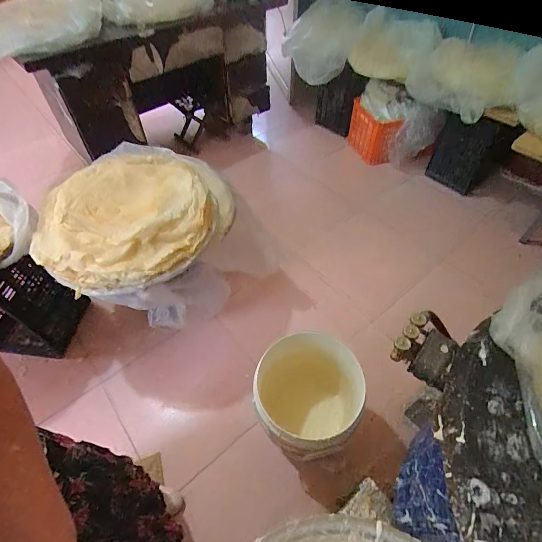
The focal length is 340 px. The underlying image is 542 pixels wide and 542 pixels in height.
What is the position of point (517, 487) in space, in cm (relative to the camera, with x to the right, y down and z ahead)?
(29.5, 25.9, 40.3)

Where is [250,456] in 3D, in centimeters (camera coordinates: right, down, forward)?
(-7.0, 63.5, 115.3)

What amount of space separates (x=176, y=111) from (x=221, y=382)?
163.1 centimetres

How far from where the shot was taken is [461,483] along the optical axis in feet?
1.379

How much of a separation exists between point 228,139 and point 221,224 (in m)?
1.489

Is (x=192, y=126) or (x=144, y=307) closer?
(x=144, y=307)

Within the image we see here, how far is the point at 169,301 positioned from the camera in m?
1.054

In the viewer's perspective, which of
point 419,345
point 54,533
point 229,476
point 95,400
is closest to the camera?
point 54,533

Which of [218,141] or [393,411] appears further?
[218,141]

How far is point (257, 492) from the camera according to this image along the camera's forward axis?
1098 mm

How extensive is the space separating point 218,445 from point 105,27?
1813 mm

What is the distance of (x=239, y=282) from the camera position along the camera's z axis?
56.46 inches

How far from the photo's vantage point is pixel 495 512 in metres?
0.392

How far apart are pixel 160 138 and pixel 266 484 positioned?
219.2 centimetres

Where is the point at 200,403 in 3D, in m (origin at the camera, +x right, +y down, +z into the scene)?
(-0.266, 0.501, 1.272)

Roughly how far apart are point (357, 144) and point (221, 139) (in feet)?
3.159

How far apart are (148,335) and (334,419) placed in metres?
0.801

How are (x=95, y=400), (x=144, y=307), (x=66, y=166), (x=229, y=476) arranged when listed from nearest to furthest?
1. (x=144, y=307)
2. (x=229, y=476)
3. (x=95, y=400)
4. (x=66, y=166)

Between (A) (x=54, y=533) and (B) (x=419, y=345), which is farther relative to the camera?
(B) (x=419, y=345)

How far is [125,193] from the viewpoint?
1113 mm

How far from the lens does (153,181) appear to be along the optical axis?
1.137 m

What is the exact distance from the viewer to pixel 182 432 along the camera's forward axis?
4.003 feet

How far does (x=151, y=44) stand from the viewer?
4.957ft
